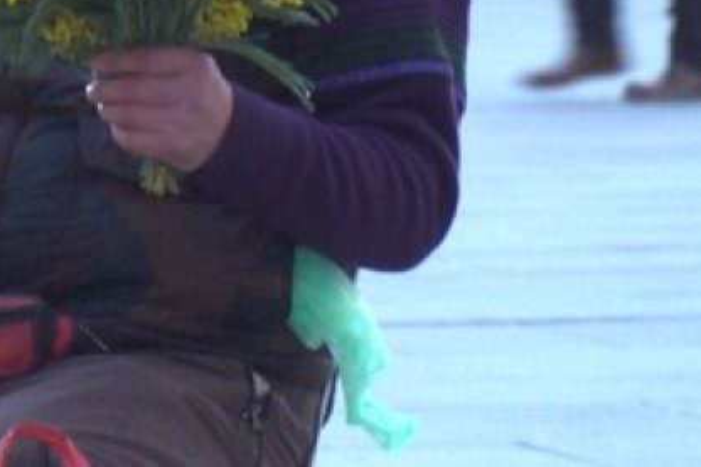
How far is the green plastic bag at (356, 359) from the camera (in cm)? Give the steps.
Edges: (295, 250), (401, 447)
Actual span ~ 22.1 cm
Apparent span = sqrt((401 - 295)**2 + (447 - 250)**2) = 224 px
Focal length ~ 7610 px
Depth = focal length * actual span / apparent span = 7610 * 22.1 / 224 = 750.8 cm
